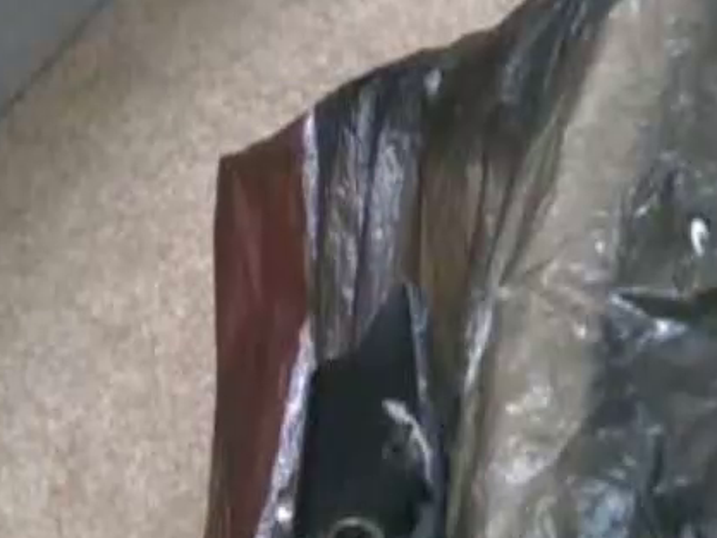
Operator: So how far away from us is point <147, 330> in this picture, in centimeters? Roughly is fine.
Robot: 43 centimeters
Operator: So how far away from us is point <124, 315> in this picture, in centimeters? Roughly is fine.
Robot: 43 centimeters
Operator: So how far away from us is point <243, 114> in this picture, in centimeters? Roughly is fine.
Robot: 50 centimeters
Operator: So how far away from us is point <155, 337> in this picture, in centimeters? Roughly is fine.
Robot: 43 centimeters
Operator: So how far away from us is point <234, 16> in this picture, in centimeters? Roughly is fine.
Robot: 54 centimeters
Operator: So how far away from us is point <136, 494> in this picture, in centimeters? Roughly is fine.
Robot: 39 centimeters
